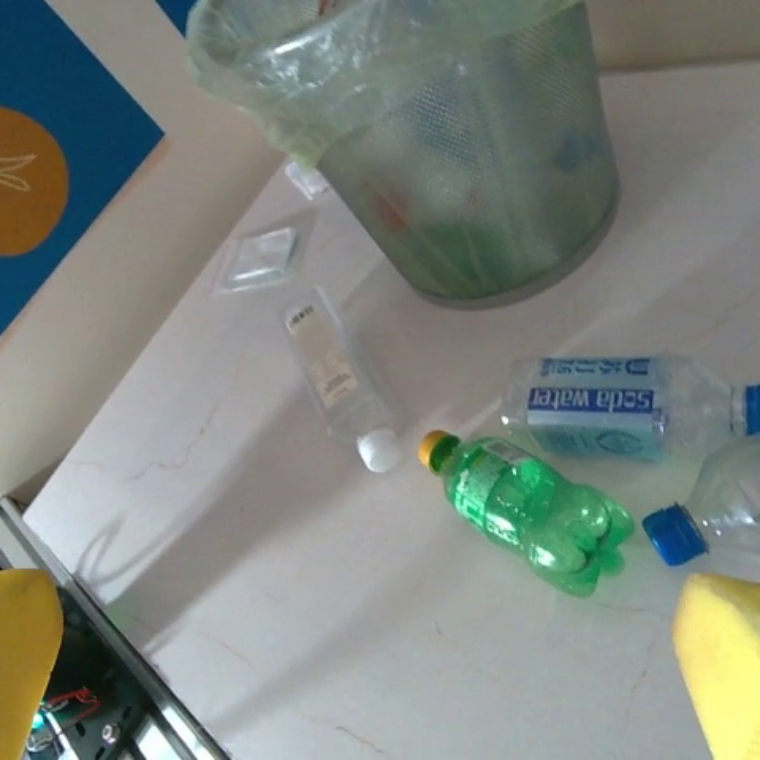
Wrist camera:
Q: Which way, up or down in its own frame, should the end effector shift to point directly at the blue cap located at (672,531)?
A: down
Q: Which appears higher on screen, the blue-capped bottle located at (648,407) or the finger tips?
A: the blue-capped bottle located at (648,407)
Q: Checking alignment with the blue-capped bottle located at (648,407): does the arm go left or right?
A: right
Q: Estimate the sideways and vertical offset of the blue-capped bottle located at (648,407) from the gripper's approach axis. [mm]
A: right 168, then down 107
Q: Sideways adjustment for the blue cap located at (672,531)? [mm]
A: right 169
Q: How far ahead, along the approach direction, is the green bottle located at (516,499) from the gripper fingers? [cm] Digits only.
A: 23.4
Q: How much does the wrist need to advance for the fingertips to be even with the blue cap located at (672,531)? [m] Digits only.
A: 0.198
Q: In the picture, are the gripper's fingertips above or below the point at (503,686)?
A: above
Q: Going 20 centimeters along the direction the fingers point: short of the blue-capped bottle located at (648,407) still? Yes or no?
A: yes
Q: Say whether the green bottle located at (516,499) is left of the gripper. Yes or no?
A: no
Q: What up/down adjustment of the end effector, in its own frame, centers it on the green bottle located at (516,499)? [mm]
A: down 160
